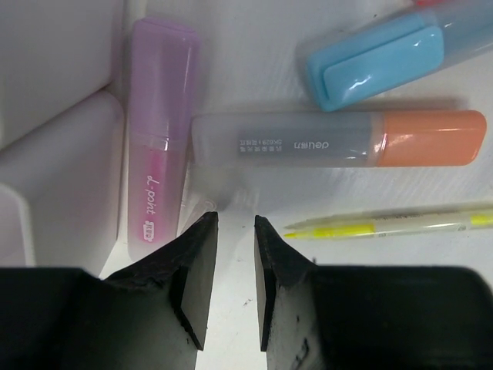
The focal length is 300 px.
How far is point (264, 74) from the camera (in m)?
0.122
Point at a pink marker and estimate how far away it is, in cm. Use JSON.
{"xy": [158, 139], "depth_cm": 12.0}
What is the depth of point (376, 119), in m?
0.118
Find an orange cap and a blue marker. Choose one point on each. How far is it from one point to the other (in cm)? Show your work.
Orange cap: at (431, 139), depth ≈ 11.9 cm
Blue marker: at (377, 58), depth ≈ 10.4 cm
Offset in the image plane ≈ 3.8 cm
Depth offset = 11.9 - 10.4 = 1.5 cm
Distance = √(offset in the image plane² + depth offset²) = √(3.8² + 1.5²) = 4.1 cm
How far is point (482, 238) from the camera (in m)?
0.167
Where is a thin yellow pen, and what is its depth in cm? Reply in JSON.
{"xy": [385, 223], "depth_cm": 15.4}
